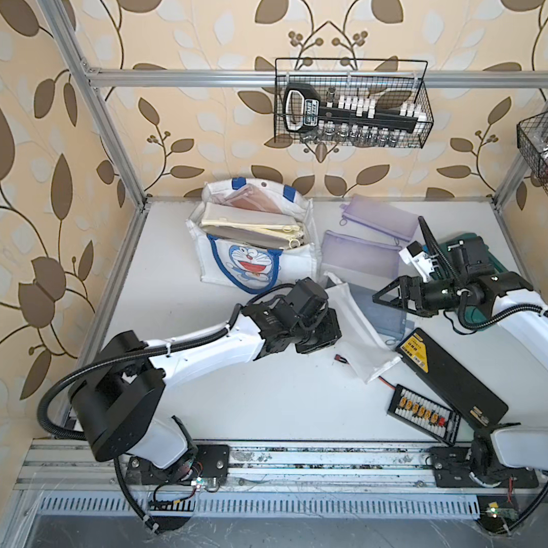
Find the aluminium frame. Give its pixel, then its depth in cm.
(246, 468), 76.2 cm
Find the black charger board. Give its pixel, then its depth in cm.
(440, 421), 79.4 cm
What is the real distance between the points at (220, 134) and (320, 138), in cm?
33.5
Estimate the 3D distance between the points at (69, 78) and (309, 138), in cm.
60.1
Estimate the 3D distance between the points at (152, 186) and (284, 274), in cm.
60.3
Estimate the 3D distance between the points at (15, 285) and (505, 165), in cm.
131.2
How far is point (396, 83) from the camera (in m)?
0.93
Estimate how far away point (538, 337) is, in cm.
51.4
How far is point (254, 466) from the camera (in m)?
0.77
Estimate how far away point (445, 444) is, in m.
0.78
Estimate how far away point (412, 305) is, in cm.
71.3
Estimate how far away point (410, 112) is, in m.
0.84
